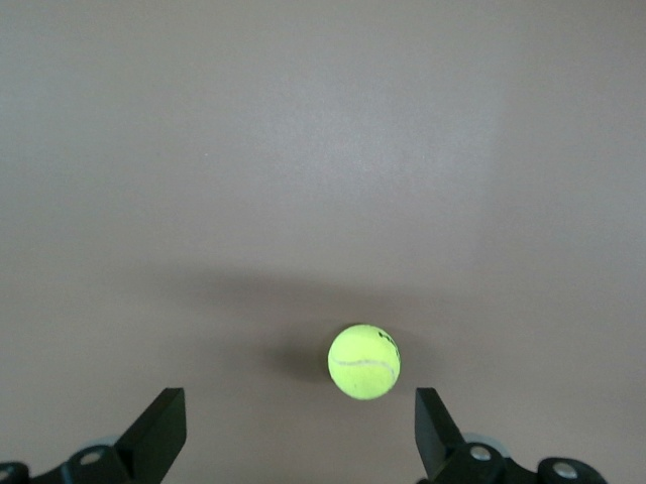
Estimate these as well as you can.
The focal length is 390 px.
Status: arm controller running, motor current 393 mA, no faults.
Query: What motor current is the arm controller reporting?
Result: 393 mA
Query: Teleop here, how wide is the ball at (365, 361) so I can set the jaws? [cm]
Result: 6.7 cm
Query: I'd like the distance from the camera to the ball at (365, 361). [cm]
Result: 34.0 cm
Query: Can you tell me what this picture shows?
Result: A yellow-green tennis ball sits on a plain grey surface, with two black gripper fingers reaching in from the bottom corners.
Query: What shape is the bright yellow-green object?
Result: Round, like a sphere
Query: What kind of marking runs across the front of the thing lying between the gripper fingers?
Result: A pale curved seam line
